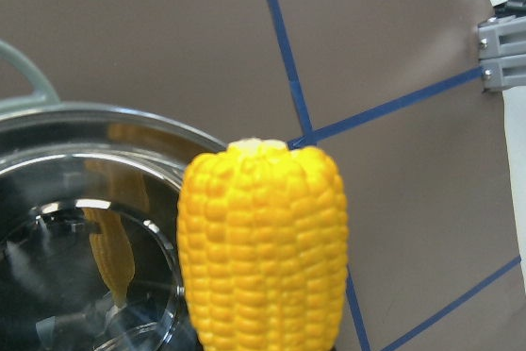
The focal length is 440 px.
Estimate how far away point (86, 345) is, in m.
0.298
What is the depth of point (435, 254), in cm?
45.9
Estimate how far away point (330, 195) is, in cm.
11.8
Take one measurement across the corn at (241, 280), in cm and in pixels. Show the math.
True size ≈ 4.6 cm
Opposite edges: (184, 280), (344, 280)
Size in the image = 344 − 184 = 160 px
